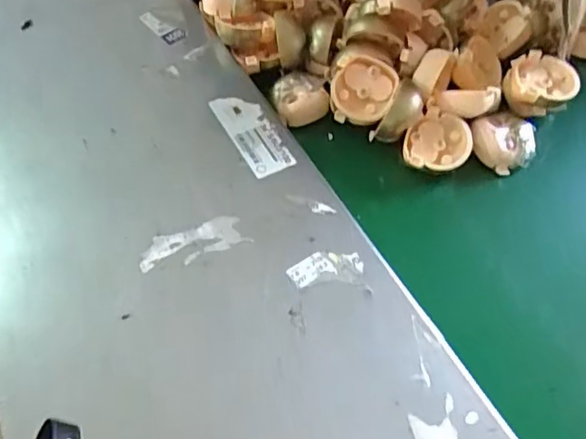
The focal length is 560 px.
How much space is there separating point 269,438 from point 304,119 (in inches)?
9.51

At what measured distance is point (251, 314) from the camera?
0.337 metres

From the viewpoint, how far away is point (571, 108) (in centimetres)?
46.8

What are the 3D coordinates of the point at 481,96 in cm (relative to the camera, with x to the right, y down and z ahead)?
(13.7, -9.0, 42.1)

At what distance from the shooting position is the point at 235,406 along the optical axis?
0.311 metres

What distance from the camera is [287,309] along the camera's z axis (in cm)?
33.9

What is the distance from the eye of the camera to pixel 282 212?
0.373 m

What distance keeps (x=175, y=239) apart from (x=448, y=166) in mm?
203

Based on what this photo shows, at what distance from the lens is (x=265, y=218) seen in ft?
1.208

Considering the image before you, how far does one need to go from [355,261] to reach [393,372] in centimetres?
7.2

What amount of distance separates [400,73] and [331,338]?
0.220 m

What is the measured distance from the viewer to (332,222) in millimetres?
374

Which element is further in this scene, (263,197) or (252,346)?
(263,197)

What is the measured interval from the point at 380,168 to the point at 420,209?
4.3cm

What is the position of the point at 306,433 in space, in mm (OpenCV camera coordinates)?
(7, 114, 304)

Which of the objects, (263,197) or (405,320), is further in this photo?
(263,197)

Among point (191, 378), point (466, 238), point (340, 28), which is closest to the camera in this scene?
point (191, 378)

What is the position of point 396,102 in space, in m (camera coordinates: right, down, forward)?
(0.076, -0.086, 0.419)

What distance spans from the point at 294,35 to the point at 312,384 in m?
0.277

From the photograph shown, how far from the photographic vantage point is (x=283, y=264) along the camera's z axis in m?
0.353

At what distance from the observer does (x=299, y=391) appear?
12.44 inches

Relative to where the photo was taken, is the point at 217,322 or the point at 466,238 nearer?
the point at 217,322

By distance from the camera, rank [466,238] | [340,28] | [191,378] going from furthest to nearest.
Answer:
1. [340,28]
2. [466,238]
3. [191,378]
